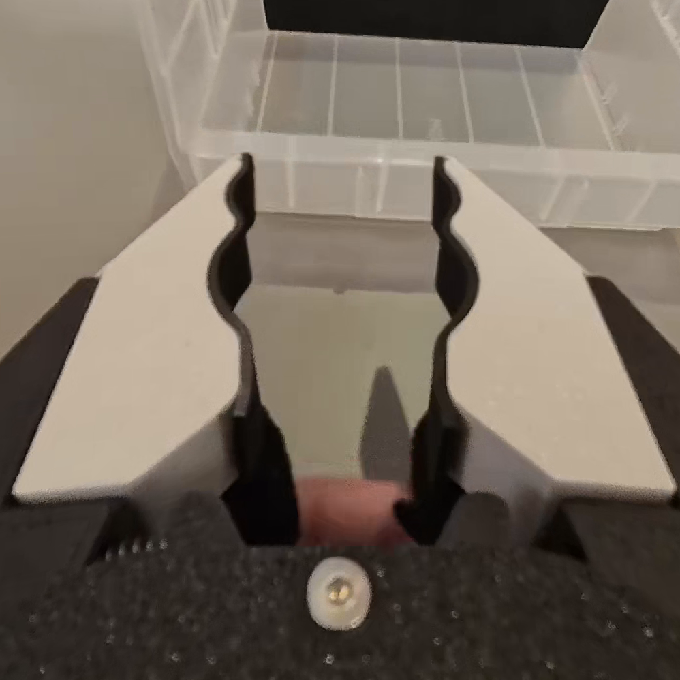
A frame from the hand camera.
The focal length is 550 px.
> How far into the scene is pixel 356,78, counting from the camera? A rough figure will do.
Roughly 27 centimeters.
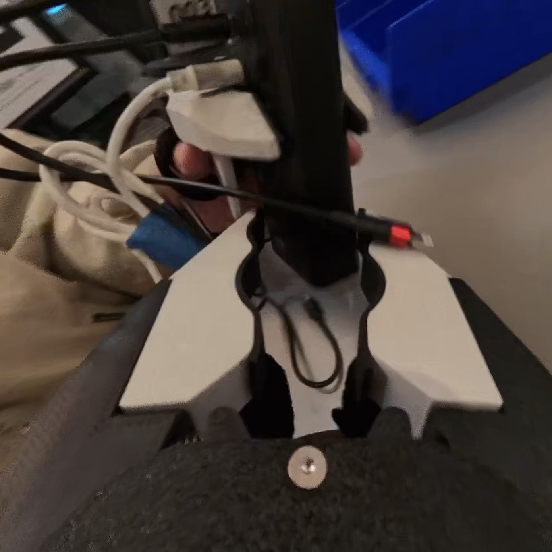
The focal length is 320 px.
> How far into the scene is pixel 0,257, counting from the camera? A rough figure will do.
Roughly 31 centimeters.
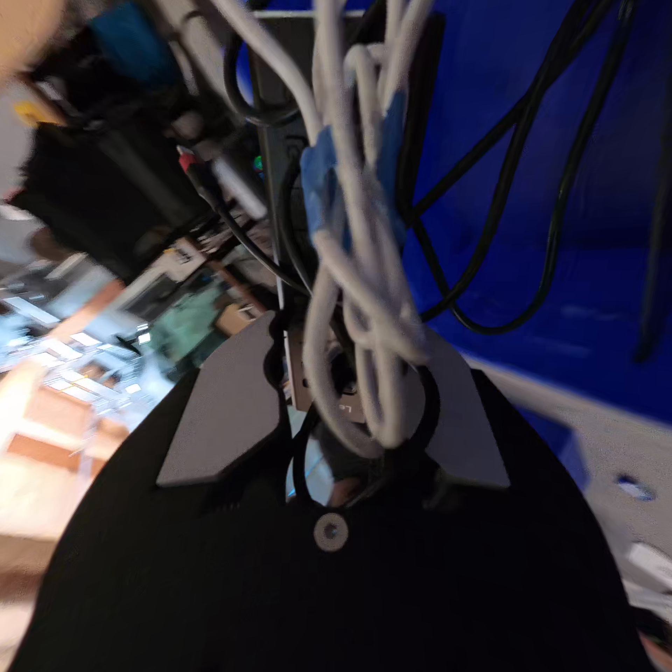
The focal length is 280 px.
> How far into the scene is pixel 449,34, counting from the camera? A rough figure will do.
Roughly 16 centimeters.
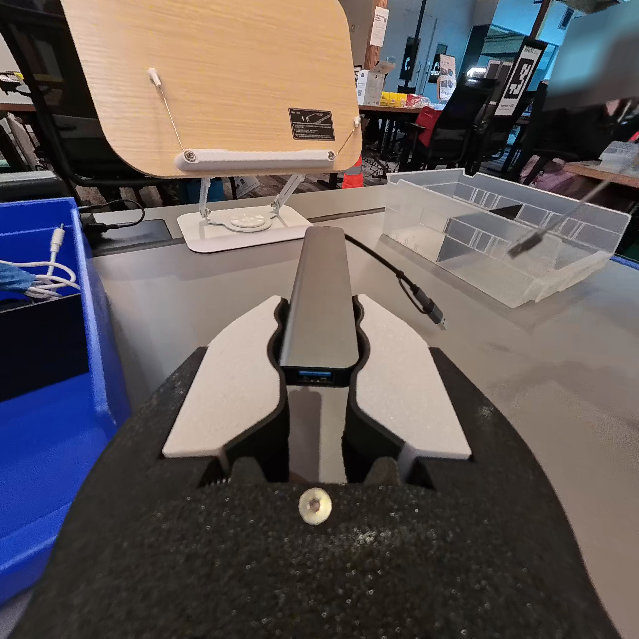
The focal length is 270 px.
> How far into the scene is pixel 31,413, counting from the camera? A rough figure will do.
Roughly 20 centimeters.
